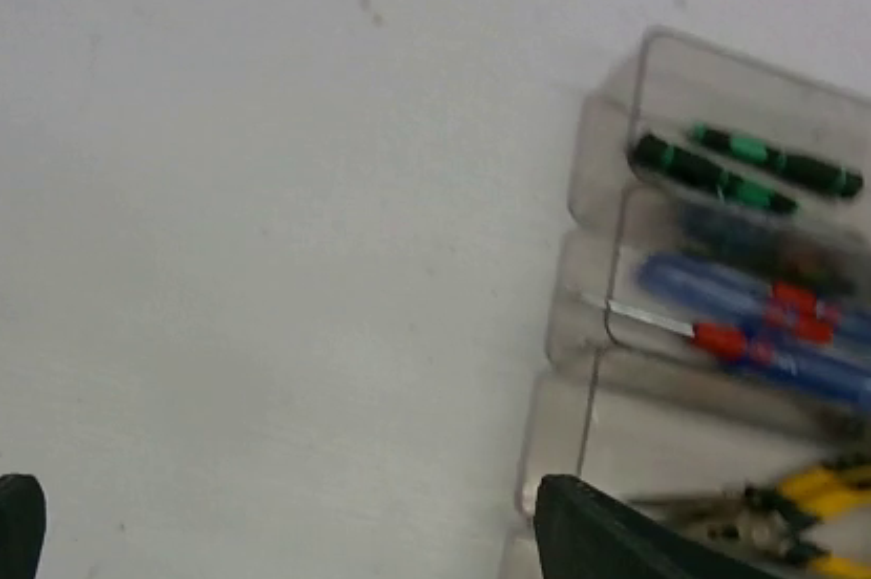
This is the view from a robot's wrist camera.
To be level with the black-and-green screwdriver at (804, 170), the gripper must still advance 29.5 cm.
Measured from the fingertips, the yellow-and-black pliers is 32.7 cm away.
Horizontally, the black-and-green screwdriver at (804, 170) is offset from the gripper to the right.
